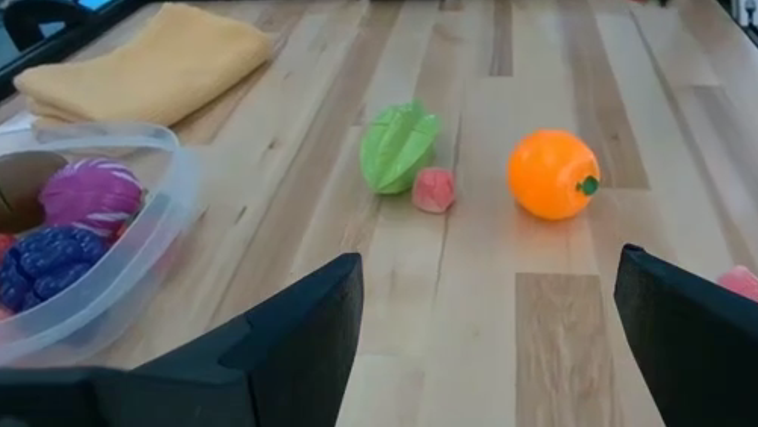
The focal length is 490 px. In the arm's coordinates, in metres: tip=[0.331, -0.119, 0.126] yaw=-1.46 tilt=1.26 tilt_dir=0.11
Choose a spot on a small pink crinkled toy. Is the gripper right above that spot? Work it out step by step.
Small pink crinkled toy: at (91, 197)
Going straight down, the gripper lands: below the image
Gap right in the image ~ -0.214 m
Gap up in the image ~ 0.146 m
Image right, in the arm's axes = (cos(yaw), sin(yaw)) = (cos(-1.46), sin(-1.46)) = (0.111, -0.994)
Image up, in the arm's axes = (-sin(yaw), cos(yaw)) = (0.994, 0.111)
Move = gap right * image right + gap up * image up = -0.214 * (0.111, -0.994) + 0.146 * (0.994, 0.111) = (0.121, 0.229) m
New position = tip + move = (0.331, -0.119) + (0.121, 0.229) = (0.452, 0.110) m
Distance to move = sqrt(0.121**2 + 0.229**2) = 0.259 m
Lined up (within 0.02 m)? 0.259 >= 0.02, so no
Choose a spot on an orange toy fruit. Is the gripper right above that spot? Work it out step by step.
Orange toy fruit: at (551, 168)
Going straight down, the gripper lands: below the image
Gap right in the image ~ 0.055 m
Gap up in the image ~ 0.159 m
Image right, in the arm's axes = (cos(yaw), sin(yaw)) = (cos(-1.46), sin(-1.46)) = (0.111, -0.994)
Image up, in the arm's axes = (-sin(yaw), cos(yaw)) = (0.994, 0.111)
Move = gap right * image right + gap up * image up = 0.055 * (0.111, -0.994) + 0.159 * (0.994, 0.111) = (0.164, -0.037) m
New position = tip + move = (0.331, -0.119) + (0.164, -0.037) = (0.495, -0.156) m
Distance to move = sqrt(0.164**2 + (-0.037)**2) = 0.168 m
Lined up (within 0.02 m)? 0.168 >= 0.02, so no
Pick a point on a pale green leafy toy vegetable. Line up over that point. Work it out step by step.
Pale green leafy toy vegetable: at (403, 129)
Going straight down, the gripper lands: below the image
Gap right in the image ~ -0.036 m
Gap up in the image ~ 0.215 m
Image right, in the arm's axes = (cos(yaw), sin(yaw)) = (cos(-1.46), sin(-1.46)) = (0.111, -0.994)
Image up, in the arm's axes = (-sin(yaw), cos(yaw)) = (0.994, 0.111)
Move = gap right * image right + gap up * image up = -0.036 * (0.111, -0.994) + 0.215 * (0.994, 0.111) = (0.210, 0.060) m
New position = tip + move = (0.331, -0.119) + (0.210, 0.060) = (0.541, -0.059) m
Distance to move = sqrt(0.210**2 + 0.060**2) = 0.218 m
Lined up already (within 0.02 m)? 0.218 >= 0.02, so no
